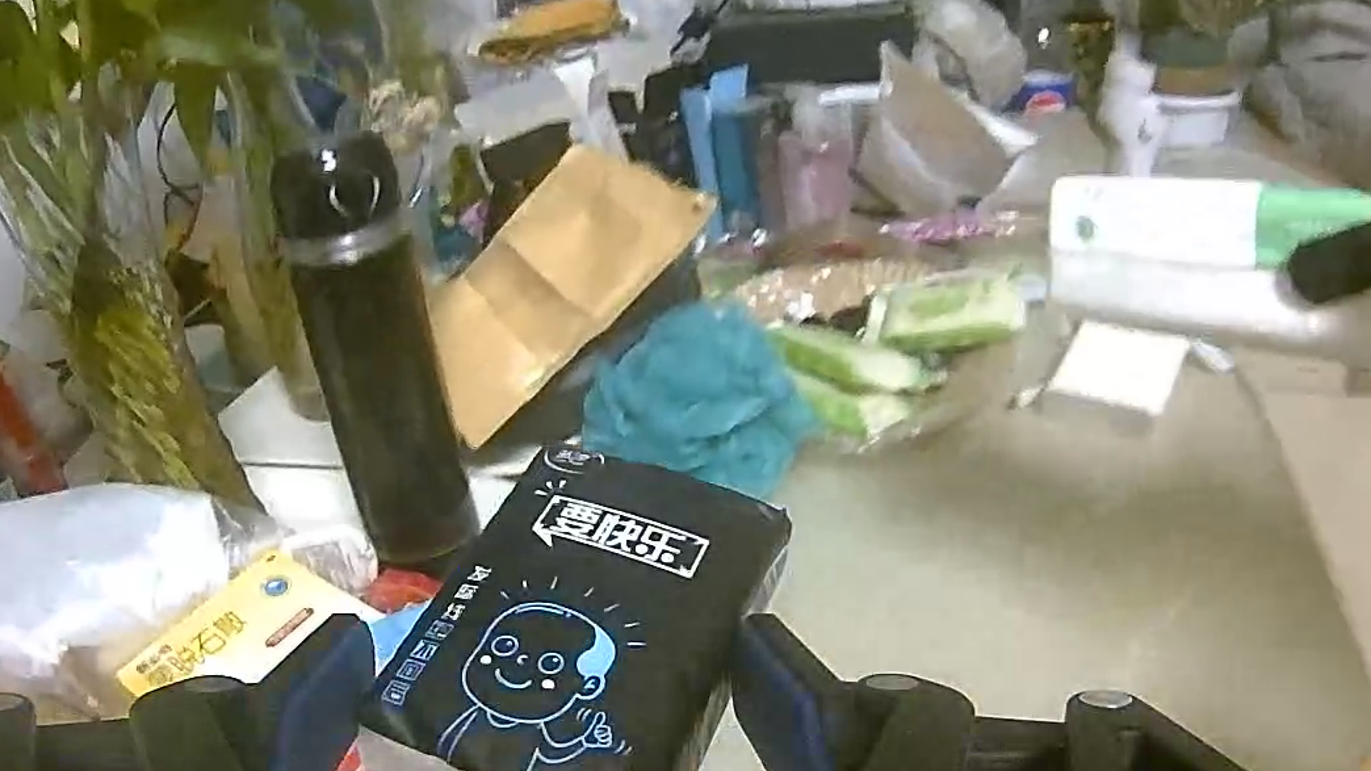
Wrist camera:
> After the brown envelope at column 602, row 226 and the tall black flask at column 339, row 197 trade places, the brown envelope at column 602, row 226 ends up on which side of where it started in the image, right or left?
Left
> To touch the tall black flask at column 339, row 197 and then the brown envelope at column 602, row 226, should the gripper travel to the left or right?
Right
